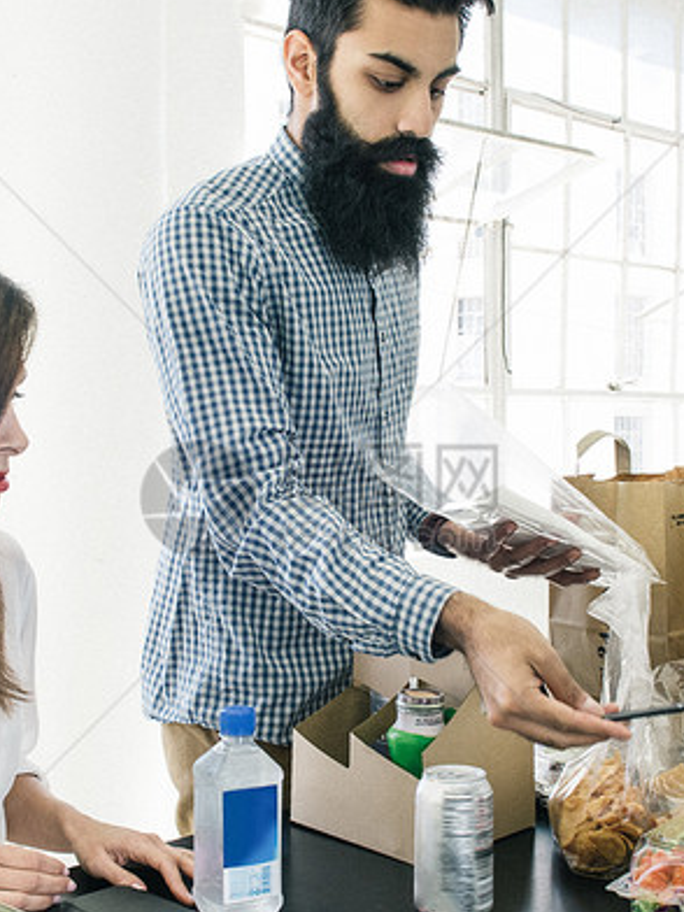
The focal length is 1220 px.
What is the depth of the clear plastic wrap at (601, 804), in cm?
118.2
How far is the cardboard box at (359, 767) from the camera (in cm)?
127.3
